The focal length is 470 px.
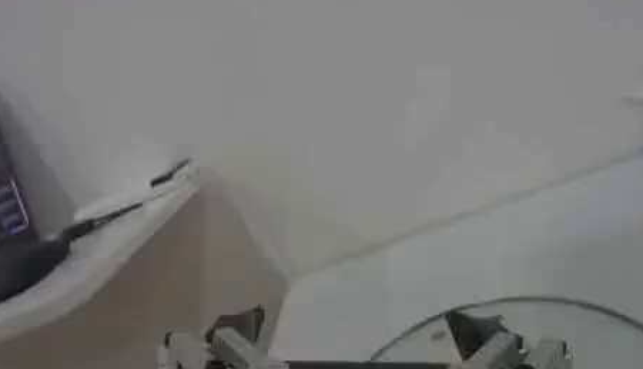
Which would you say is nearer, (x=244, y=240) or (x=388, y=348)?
(x=388, y=348)

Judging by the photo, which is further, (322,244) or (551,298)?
(322,244)

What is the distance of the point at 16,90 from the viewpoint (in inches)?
27.10

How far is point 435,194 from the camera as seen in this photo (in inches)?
26.46

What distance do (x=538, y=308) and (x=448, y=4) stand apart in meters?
0.38

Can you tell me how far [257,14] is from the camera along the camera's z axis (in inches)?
24.43

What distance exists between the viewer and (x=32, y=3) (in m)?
0.65

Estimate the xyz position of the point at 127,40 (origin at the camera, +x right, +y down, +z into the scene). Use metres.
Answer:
(-0.263, -0.195, 0.650)

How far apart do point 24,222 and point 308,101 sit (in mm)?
434

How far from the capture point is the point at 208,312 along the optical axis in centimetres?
78.5

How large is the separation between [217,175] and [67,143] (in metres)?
0.23

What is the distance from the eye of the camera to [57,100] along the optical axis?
0.69 metres

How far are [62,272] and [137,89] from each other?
0.31 meters

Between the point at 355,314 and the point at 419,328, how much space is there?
0.11 metres

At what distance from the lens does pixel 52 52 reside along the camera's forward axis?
0.67 m

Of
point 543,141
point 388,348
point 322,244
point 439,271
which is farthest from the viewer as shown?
point 322,244

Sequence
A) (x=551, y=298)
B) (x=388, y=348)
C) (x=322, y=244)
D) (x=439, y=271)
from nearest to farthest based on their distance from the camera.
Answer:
(x=551, y=298) < (x=388, y=348) < (x=439, y=271) < (x=322, y=244)

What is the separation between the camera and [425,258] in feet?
2.03

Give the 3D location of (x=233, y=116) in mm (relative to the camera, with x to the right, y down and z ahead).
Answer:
(-124, -95, 669)

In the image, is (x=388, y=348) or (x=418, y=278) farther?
(x=418, y=278)

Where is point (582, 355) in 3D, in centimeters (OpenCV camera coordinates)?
(20.9, 13.7, 36.4)

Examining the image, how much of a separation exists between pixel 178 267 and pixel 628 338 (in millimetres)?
617

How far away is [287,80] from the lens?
25.34 inches
